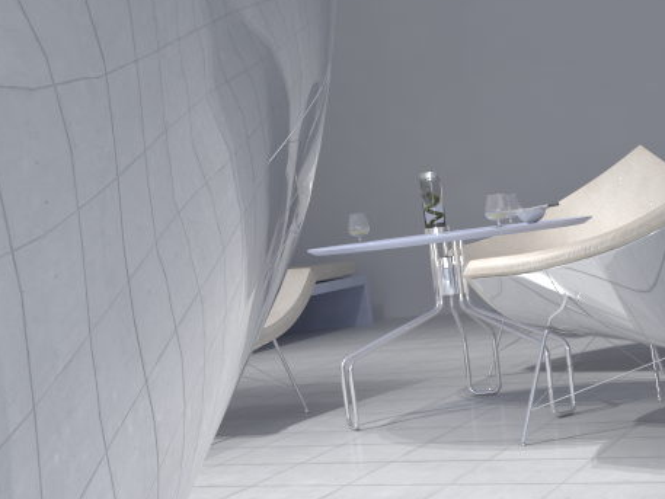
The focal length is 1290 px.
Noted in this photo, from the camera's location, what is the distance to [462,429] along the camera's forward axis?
11.7 ft

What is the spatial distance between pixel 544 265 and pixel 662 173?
196cm

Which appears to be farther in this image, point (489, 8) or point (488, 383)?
point (489, 8)

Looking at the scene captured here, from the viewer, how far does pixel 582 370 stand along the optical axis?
14.9 ft

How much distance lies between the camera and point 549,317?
10.4 ft

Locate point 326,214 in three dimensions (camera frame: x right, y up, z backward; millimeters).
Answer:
(-41, 223, -8302)

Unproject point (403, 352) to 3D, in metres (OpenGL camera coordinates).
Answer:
(0.32, -0.46, -5.85)

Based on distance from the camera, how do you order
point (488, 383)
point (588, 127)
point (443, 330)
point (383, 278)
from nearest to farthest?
point (488, 383), point (443, 330), point (588, 127), point (383, 278)

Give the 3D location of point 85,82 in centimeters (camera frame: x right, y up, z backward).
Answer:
(-5, 3, -27)

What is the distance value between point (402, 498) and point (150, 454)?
7.90ft

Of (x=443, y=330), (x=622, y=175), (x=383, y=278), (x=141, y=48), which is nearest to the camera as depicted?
(x=141, y=48)

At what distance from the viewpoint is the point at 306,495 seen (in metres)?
2.89

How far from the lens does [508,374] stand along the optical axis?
465 centimetres

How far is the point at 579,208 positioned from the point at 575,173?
107 inches

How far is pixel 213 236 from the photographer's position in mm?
369

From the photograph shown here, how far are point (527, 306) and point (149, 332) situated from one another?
2.86 m

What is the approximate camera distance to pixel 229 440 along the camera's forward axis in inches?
151

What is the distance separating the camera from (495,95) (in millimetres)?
7776

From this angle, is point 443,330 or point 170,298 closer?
point 170,298

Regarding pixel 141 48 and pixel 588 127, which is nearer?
pixel 141 48

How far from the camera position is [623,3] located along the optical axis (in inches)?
292

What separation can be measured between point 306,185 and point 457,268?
3369 mm

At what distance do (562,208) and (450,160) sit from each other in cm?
299
